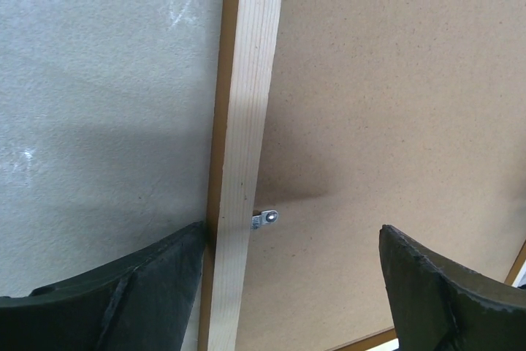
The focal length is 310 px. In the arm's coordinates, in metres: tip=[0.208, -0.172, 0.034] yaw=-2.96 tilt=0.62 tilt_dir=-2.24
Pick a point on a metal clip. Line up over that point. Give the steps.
Metal clip: at (267, 217)
Going straight down, the gripper lands at: (277, 212)
Offset right in the picture ~ -0.006 m
Offset up in the picture ~ -0.001 m
Picture right, in the arm's axes = (cos(yaw), sin(yaw)) = (cos(-2.96), sin(-2.96)) = (-0.984, -0.181)
Picture up, in the arm's axes = (-sin(yaw), cos(yaw)) = (0.181, -0.984)
Move = offset right * picture right + offset up * picture up = -0.006 * (-0.984, -0.181) + (-0.001) * (0.181, -0.984) = (0.006, 0.002) m
Target = tip + move = (0.208, -0.172) + (0.006, 0.002) = (0.214, -0.170) m
Length of the move = sqrt(0.006**2 + 0.002**2) = 0.006 m
Already lined up (within 0.02 m)? 0.006 < 0.02, so yes
